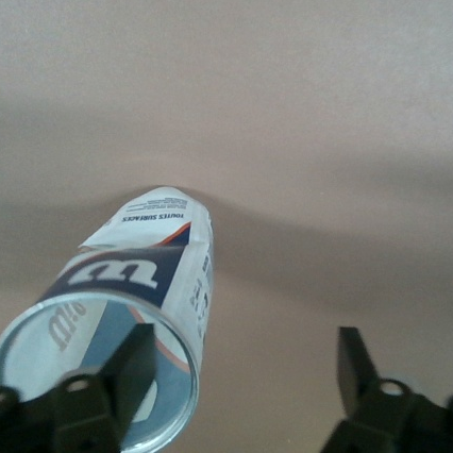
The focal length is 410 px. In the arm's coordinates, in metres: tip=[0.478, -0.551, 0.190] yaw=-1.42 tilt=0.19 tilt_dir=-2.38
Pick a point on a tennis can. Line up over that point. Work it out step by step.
Tennis can: at (147, 272)
Going straight down, the gripper lands at: (235, 220)
Error right in the image ≈ -0.040 m
Error up in the image ≈ 0.030 m (measured parallel to the ground, though from here the point appears below the landing spot)
Image right, in the arm's axes = (cos(yaw), sin(yaw)) = (cos(-1.42), sin(-1.42)) = (0.150, -0.989)
Image up, in the arm's axes = (-sin(yaw), cos(yaw)) = (0.989, 0.150)
Move = error right × image right + error up × image up = -0.040 × (0.150, -0.989) + 0.030 × (0.989, 0.150) = (0.024, 0.044) m
New position = tip + move = (0.478, -0.551) + (0.024, 0.044) = (0.502, -0.507) m
Length of the move = √(0.024² + 0.044²) = 0.050 m
Lined up already (within 0.02 m)? 0.050 ≥ 0.02, so no
